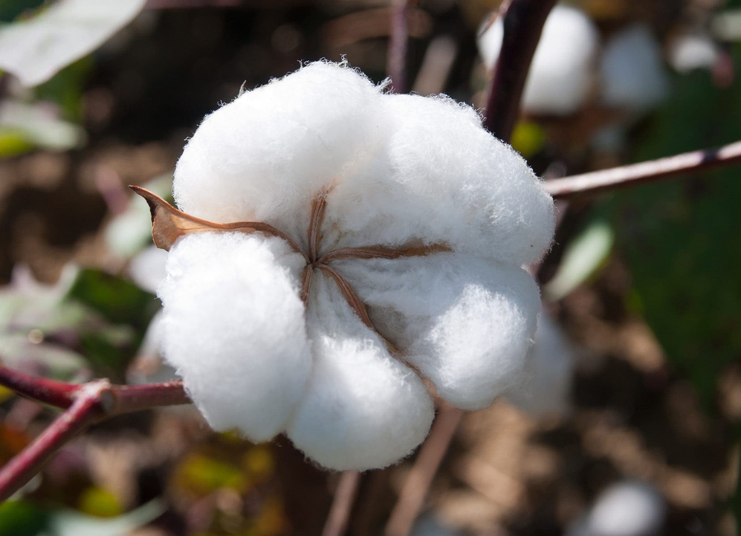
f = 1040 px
What's the camera depth reading for the cotton seed pod seen at (347, 264)?
(A) 213 mm
(B) 301 mm
-> A
i need the depth for the point at (395, 317)
(A) 115 mm
(B) 210 mm
-> B
What's the distance to the dried leaf seen at (190, 224) from the camera position?
(A) 201 mm
(B) 324 mm
-> A
